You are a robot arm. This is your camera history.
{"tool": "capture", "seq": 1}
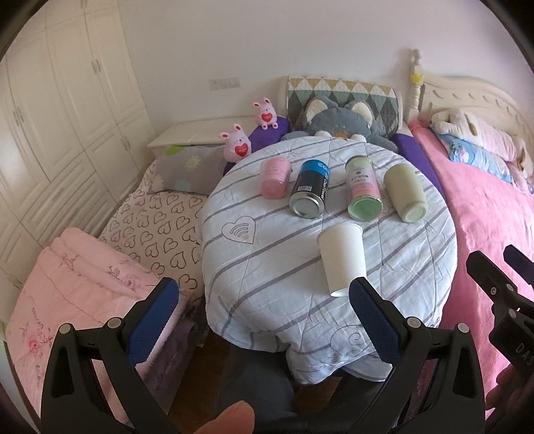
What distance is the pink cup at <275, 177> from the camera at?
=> Approx. 39.0 centimeters
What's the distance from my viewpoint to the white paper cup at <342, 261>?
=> Approx. 25.2 centimeters
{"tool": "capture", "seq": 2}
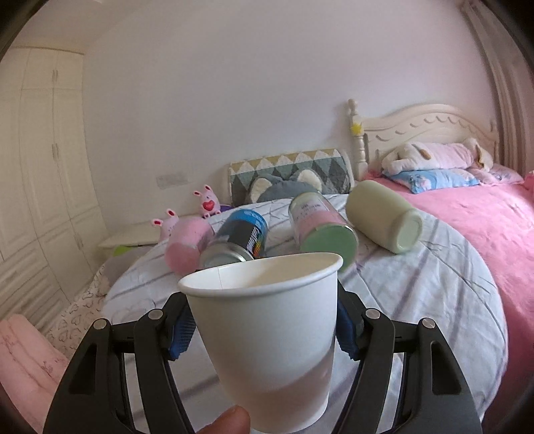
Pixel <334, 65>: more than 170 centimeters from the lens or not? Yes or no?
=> No
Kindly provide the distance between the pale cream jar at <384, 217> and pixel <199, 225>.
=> Approx. 25.0 centimeters
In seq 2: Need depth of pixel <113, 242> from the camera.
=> Approx. 126.7 centimeters
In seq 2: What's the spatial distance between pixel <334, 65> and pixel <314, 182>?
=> Approx. 84.5 centimeters
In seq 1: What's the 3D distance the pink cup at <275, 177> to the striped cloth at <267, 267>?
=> Approx. 17.3 centimeters
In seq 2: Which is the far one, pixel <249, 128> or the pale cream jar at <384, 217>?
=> Pixel <249, 128>
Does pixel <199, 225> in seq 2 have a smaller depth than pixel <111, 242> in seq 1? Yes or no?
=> Yes
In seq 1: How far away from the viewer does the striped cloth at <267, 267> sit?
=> Approx. 31.9 centimeters
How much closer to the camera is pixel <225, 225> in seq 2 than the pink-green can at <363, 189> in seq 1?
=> 7.3 centimeters
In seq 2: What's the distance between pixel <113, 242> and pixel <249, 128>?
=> Approx. 129.5 centimeters
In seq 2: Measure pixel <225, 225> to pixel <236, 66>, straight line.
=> Approx. 131.5 centimeters
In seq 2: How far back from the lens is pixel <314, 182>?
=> Approx. 100.4 centimeters
